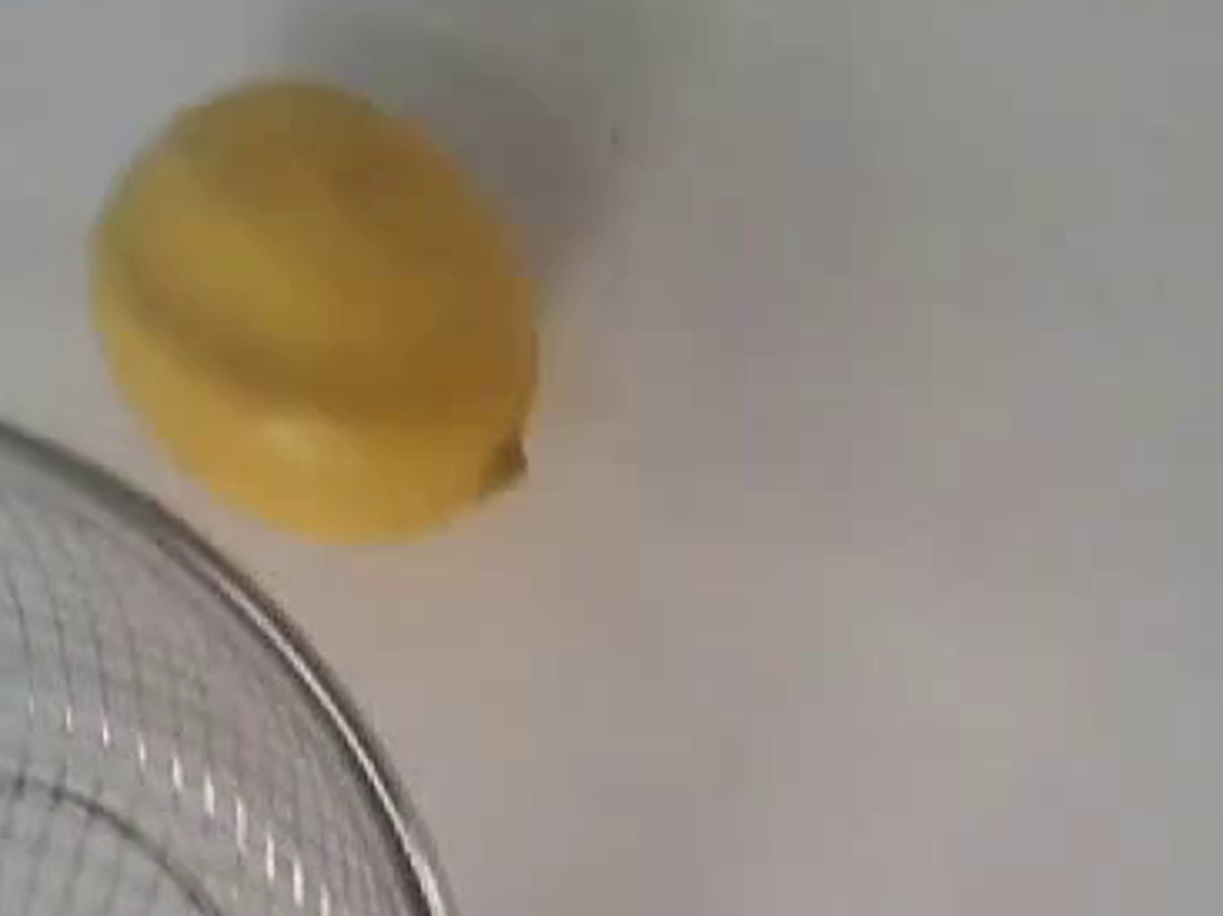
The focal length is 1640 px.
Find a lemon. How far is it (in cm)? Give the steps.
Location: (312, 305)
Endpoints: (149, 144), (494, 489)
Span in the image = sqrt((494 - 149)^2 + (489 - 144)^2) = 488 px
Actual span: about 6.3 cm
Distance from the camera = focal length * actual span / span in the image = 1640 * 6.3 / 488 = 21.2 cm
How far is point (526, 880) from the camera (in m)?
0.25
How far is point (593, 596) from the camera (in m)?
0.26
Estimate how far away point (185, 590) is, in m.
0.20
